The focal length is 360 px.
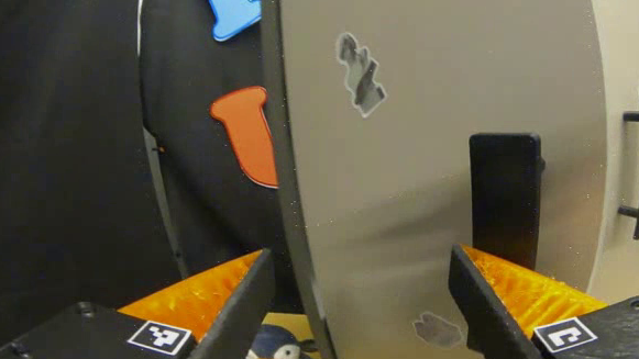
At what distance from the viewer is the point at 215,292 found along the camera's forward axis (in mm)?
119

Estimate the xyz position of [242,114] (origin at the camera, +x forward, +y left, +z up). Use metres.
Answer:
(0.907, 0.207, 0.189)

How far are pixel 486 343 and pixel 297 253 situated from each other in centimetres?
26.8

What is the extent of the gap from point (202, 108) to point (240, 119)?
113 millimetres

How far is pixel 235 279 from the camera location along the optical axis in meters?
0.132

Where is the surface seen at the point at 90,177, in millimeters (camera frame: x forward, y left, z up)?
(718, 545, -31)

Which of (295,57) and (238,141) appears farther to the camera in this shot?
(238,141)

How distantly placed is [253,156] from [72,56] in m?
0.554

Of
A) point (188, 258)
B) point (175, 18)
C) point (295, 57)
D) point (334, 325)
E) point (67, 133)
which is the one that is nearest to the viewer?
point (295, 57)

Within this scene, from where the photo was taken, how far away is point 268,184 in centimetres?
94.9

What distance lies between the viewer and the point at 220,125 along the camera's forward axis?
36.16 inches

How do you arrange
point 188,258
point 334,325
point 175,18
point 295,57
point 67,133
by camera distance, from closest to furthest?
point 295,57
point 334,325
point 67,133
point 175,18
point 188,258

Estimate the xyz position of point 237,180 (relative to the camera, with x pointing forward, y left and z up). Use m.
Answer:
(0.957, 0.227, -0.010)

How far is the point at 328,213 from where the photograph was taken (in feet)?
1.040

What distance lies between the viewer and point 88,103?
693mm

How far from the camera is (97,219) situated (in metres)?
0.734

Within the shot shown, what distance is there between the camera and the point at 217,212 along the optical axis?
0.994 m

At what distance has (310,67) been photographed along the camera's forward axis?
11.08 inches

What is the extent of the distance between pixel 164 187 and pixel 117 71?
39.7 centimetres

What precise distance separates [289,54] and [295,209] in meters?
0.165

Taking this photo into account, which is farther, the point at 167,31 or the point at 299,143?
the point at 167,31

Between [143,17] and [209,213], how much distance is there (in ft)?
2.210

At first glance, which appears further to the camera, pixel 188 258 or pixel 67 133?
pixel 188 258
